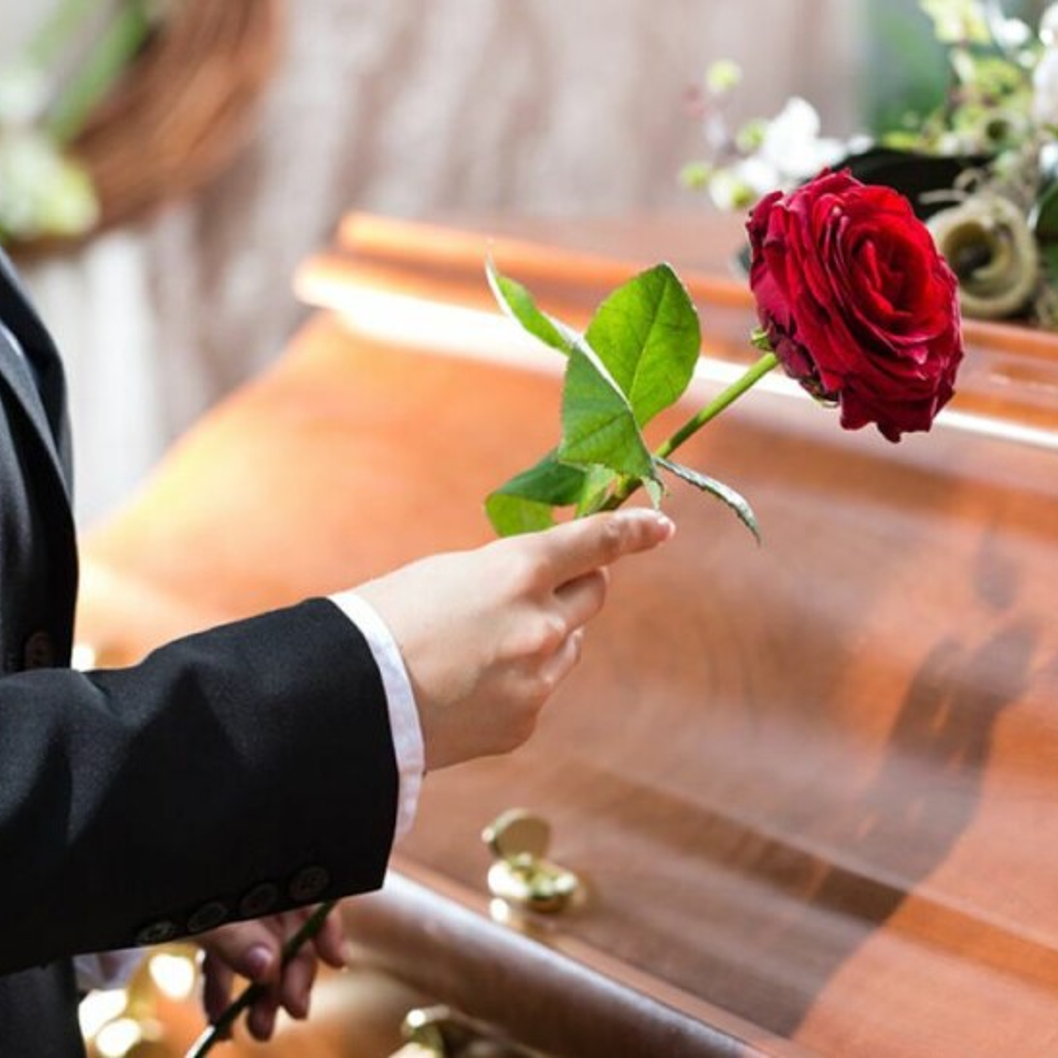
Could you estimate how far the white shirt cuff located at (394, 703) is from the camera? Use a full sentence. In camera coordinates, the white shirt cuff located at (394, 703) has a depth of 1128 mm.
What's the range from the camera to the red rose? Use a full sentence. By my estimate, the red rose is 1091 mm from the camera.
